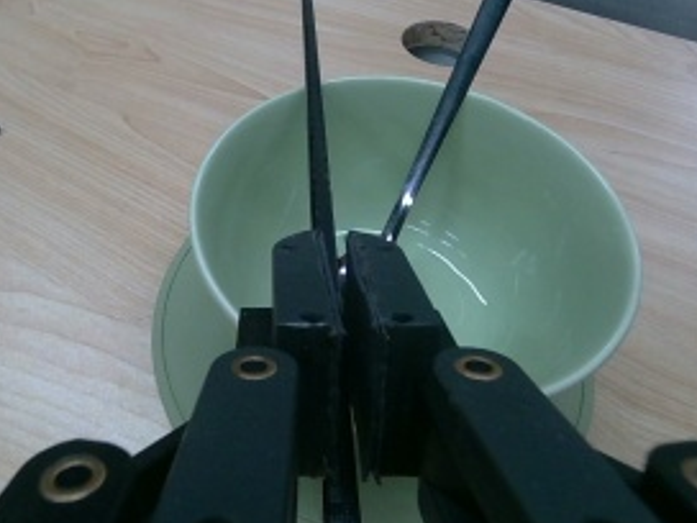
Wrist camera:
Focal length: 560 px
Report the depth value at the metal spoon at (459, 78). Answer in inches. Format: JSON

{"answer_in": 7.4}

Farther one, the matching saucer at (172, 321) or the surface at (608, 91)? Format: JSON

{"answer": "surface at (608, 91)"}

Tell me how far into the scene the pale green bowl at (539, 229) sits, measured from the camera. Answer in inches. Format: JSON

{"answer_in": 7.4}

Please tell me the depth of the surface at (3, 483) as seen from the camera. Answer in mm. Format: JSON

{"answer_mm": 164}

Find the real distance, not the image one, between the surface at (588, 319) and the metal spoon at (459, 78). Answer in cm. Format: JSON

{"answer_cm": 8.7}

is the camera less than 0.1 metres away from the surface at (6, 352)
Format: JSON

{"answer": false}

